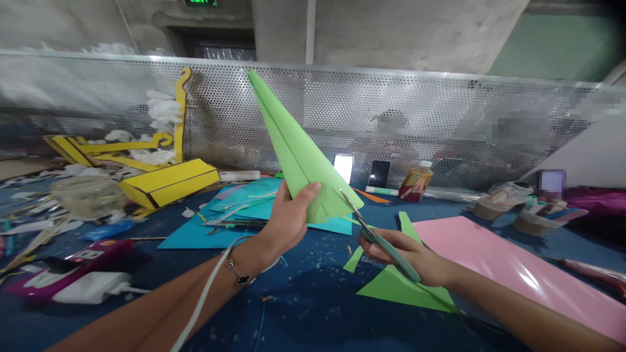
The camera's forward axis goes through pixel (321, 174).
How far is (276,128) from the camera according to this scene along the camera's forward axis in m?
0.226

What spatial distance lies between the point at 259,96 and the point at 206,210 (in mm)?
402

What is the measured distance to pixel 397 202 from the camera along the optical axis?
0.538 m

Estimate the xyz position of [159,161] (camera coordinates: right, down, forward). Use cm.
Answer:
(-53.5, -5.6, 52.4)

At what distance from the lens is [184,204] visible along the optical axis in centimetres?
44.5

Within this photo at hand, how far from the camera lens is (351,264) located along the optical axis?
11.63 inches

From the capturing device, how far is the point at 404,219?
431mm

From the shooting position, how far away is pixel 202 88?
0.527m

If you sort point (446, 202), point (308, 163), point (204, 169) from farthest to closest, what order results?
point (446, 202), point (204, 169), point (308, 163)

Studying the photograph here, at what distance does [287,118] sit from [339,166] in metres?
0.424

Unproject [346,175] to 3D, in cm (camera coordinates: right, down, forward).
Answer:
(10.2, 0.7, 63.6)

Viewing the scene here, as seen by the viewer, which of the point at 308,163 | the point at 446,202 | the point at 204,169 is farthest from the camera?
the point at 446,202

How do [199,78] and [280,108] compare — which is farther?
[199,78]

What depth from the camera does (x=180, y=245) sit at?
312 millimetres

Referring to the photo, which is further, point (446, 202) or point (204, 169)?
point (446, 202)

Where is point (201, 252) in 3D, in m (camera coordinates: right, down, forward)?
(-0.229, 0.199, 0.303)

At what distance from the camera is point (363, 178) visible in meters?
0.645

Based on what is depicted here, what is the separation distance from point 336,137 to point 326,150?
7.6 cm

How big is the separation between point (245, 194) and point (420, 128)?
0.668 metres

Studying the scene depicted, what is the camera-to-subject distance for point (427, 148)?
0.591 m

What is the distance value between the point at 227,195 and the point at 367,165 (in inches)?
19.90

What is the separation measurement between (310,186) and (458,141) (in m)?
0.658
